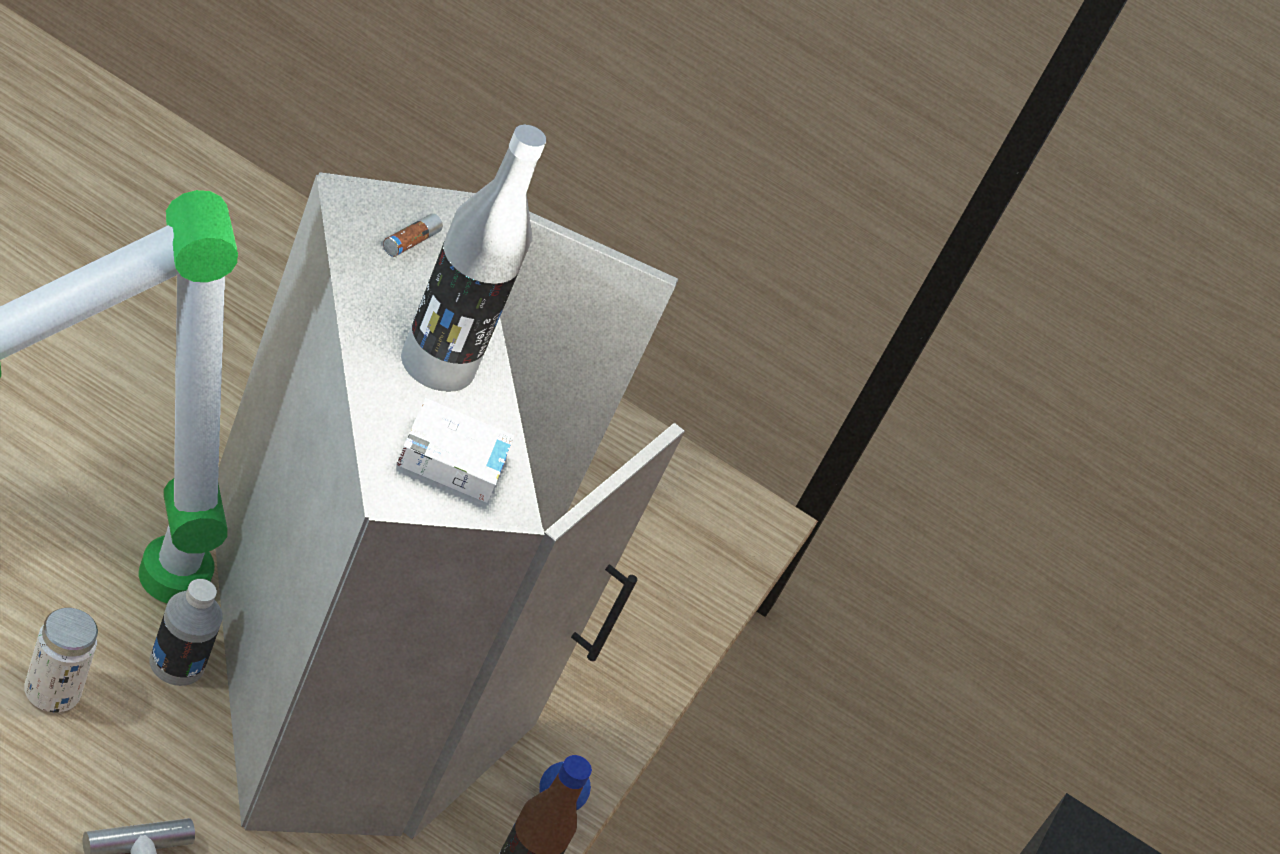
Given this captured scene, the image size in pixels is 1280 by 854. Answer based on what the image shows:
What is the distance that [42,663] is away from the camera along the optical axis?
2.665 m

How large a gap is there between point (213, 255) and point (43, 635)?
0.463 metres

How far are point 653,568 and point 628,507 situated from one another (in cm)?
57.1

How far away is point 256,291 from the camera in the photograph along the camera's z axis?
3257mm

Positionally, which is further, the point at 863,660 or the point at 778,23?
the point at 778,23

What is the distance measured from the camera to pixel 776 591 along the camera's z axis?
14.509ft

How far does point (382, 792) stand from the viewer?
269.3 centimetres

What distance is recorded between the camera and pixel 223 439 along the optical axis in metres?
3.066

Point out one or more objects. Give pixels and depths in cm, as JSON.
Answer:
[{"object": "box", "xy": [455, 450], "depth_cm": 242.0}, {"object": "jar", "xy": [61, 660], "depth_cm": 265.2}]

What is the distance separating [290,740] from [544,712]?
42.6 cm

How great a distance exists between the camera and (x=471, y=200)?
7.842 feet

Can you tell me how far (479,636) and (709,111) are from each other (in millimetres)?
3050

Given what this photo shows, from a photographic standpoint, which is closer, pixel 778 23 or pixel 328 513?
pixel 328 513

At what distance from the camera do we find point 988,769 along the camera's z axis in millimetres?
4403

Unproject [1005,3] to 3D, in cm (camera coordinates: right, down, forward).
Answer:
(86.9, -100.6, 612.7)

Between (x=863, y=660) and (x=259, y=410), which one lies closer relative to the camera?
(x=259, y=410)

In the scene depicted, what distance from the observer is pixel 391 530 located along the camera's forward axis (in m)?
2.378

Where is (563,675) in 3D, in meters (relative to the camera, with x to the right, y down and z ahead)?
(-0.089, 0.288, 2.992)
